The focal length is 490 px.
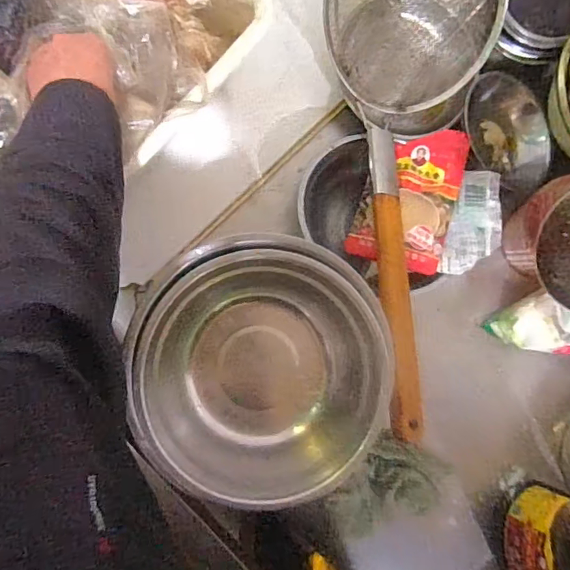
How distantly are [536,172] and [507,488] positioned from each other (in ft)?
1.42

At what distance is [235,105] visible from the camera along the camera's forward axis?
67.7 cm

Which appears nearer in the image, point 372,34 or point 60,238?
point 60,238

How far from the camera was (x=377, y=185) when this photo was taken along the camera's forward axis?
618 millimetres

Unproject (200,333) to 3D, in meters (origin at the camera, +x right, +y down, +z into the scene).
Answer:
(-0.088, 0.050, 0.510)

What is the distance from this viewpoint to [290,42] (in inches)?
26.58

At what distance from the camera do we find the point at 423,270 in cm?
61.5

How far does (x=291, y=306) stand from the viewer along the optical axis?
1.717 feet

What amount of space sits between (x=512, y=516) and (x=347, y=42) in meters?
0.64

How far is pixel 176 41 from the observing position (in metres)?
0.55

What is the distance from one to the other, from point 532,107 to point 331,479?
0.58 metres

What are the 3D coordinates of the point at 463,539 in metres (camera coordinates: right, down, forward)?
(0.229, 0.327, 0.660)

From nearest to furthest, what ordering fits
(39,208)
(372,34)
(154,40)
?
(39,208), (154,40), (372,34)

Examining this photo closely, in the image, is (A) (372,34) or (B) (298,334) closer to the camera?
(B) (298,334)

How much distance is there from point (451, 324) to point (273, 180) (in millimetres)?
318

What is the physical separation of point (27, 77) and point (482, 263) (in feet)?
1.99

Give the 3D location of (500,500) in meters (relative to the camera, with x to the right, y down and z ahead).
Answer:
(0.284, 0.284, 0.678)

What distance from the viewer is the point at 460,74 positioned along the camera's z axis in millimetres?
693

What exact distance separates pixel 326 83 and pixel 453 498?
1.946 ft

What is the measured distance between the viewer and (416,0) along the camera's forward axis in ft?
2.18

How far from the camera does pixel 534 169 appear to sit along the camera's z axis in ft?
2.29

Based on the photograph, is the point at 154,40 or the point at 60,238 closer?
the point at 60,238

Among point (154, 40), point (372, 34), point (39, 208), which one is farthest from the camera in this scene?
point (372, 34)
